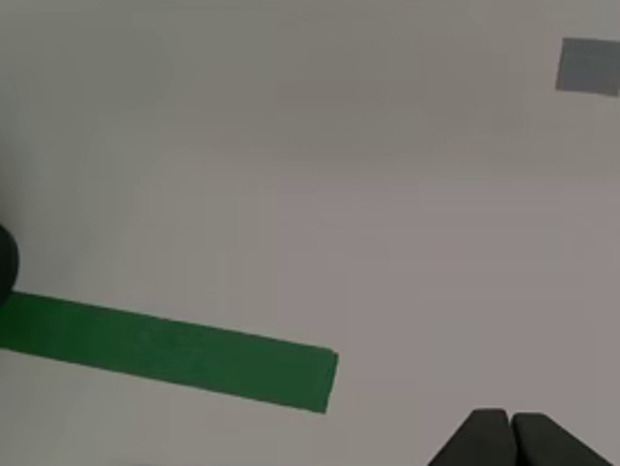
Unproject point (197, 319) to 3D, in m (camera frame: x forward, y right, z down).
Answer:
(0.367, -0.046, 0.037)

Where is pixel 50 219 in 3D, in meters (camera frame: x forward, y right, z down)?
(0.400, -0.113, -0.005)

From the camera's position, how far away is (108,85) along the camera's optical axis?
16.18 inches

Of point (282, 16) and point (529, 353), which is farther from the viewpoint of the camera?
point (282, 16)

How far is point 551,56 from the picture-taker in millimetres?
355

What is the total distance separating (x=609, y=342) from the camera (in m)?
0.316

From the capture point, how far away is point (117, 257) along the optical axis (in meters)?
0.385

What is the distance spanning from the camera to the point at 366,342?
343 mm

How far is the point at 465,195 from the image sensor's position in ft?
1.144

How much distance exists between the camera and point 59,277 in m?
0.390

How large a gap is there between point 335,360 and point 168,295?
0.257 feet

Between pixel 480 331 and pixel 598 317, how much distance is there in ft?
0.151

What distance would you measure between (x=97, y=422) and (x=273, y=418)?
2.98 inches

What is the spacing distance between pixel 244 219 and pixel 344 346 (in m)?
0.071

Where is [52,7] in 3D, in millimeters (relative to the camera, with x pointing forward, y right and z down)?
(432, -119, -105)

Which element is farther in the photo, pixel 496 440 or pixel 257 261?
pixel 257 261

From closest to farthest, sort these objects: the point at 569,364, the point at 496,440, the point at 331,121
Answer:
the point at 496,440
the point at 569,364
the point at 331,121

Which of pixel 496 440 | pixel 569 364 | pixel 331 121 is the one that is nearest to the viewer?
pixel 496 440

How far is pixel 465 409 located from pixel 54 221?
0.199m

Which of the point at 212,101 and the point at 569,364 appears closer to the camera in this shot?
the point at 569,364

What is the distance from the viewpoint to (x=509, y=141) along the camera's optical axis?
35.0 centimetres

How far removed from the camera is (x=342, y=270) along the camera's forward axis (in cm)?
35.5
